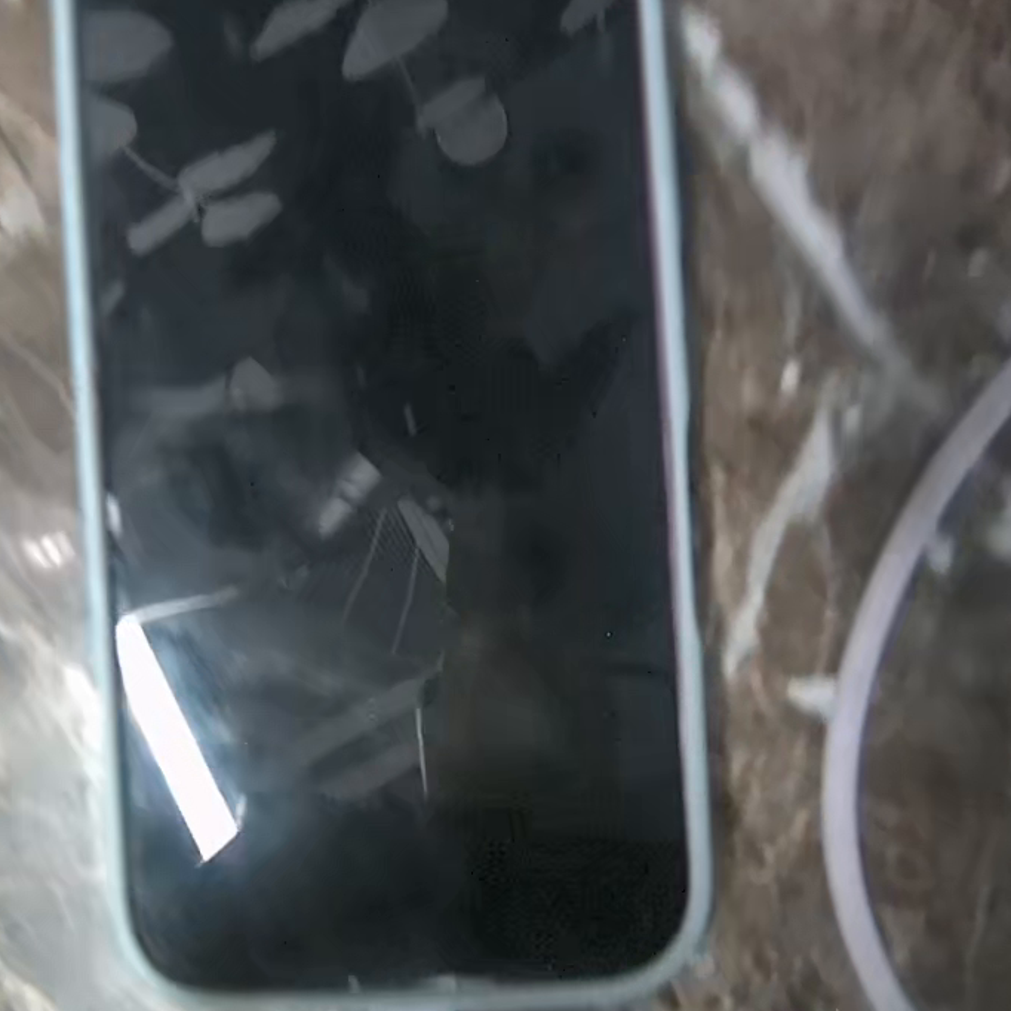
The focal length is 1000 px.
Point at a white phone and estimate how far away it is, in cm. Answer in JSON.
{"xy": [372, 230], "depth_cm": 12.5}
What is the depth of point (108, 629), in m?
0.130
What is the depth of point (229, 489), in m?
0.127
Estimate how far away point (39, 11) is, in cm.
13.7
